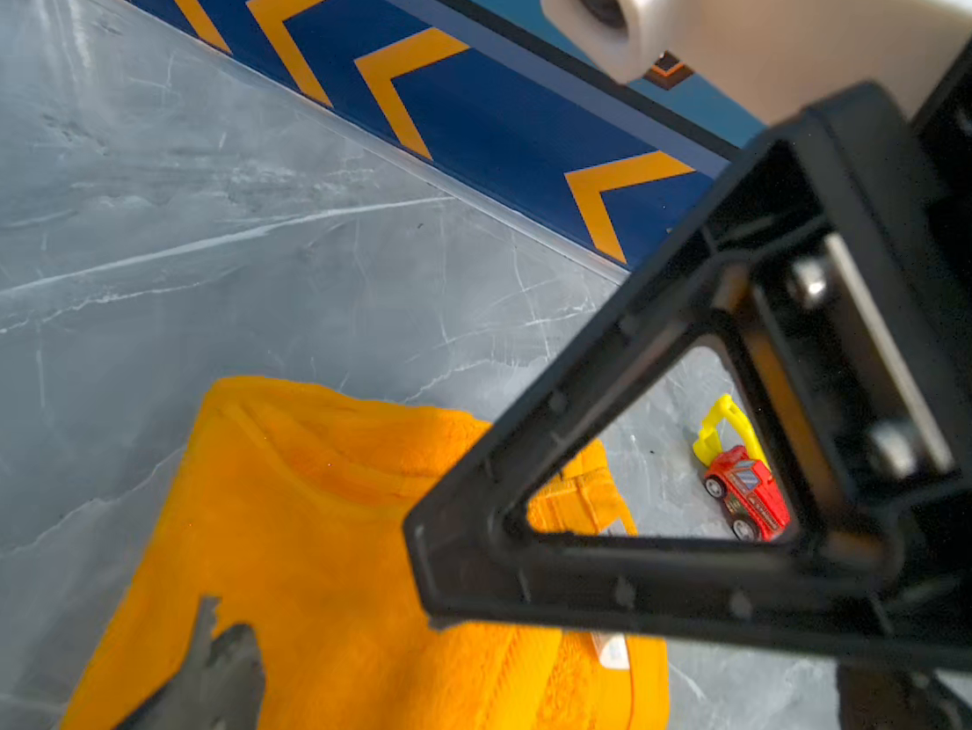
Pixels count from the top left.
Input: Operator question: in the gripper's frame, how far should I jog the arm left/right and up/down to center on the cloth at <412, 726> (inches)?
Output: 1.4 inches left, then 2.5 inches down.
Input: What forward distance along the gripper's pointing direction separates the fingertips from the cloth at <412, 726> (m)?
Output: 0.026 meters.
